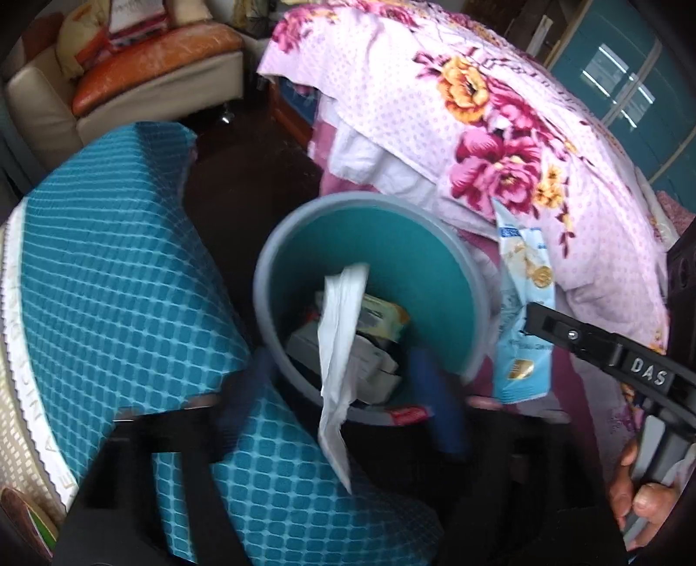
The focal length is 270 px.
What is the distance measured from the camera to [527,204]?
0.743ft

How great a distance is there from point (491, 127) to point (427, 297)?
0.772 feet

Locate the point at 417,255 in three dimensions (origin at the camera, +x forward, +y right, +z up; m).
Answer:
(0.333, 0.099, 0.036)

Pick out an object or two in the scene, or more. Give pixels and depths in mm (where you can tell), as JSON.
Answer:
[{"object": "beige sofa", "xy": [145, 88]}, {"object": "round grey bin", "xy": [278, 243], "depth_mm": 236}, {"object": "pink floral quilt", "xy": [500, 144], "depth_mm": 229}, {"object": "white tissue", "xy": [342, 340]}, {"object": "teal checked cushion seat", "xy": [108, 283]}]

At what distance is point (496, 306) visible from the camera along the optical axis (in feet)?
1.044

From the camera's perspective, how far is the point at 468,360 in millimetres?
233

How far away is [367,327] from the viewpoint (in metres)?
0.324

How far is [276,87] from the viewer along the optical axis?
0.564 meters

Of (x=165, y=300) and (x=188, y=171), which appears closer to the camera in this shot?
(x=165, y=300)

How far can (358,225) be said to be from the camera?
1.032ft

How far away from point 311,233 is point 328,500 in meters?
0.248

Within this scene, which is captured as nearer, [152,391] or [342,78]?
[152,391]

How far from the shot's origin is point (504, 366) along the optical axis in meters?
0.139

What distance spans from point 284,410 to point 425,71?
0.395 metres

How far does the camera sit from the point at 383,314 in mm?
332

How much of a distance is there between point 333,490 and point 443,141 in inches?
14.09

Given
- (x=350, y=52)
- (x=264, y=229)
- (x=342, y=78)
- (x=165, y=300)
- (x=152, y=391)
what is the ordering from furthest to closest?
(x=264, y=229) → (x=342, y=78) → (x=350, y=52) → (x=165, y=300) → (x=152, y=391)

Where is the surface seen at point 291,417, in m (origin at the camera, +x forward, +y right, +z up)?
(0.145, -0.030, -0.080)
